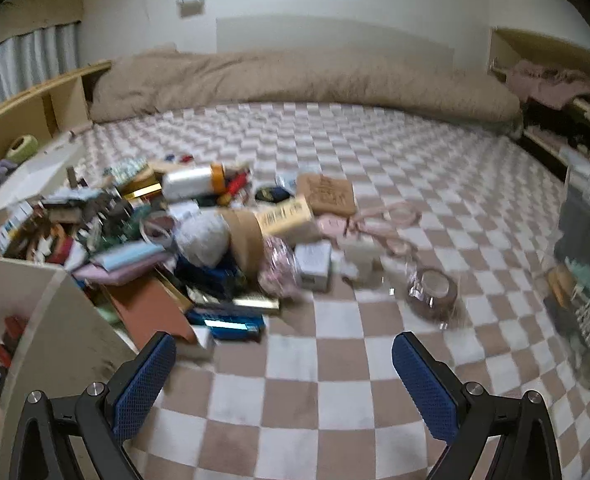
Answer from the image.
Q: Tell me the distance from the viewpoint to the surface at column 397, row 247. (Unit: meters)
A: Approx. 0.282 m
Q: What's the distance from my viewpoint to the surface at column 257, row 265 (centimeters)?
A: Approx. 21.9 cm
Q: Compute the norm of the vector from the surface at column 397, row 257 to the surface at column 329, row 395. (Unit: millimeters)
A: Approx. 171 mm
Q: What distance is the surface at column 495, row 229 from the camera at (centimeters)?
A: Approx. 32.3 cm
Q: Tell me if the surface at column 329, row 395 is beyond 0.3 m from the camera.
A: No
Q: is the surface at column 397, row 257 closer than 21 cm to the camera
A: No
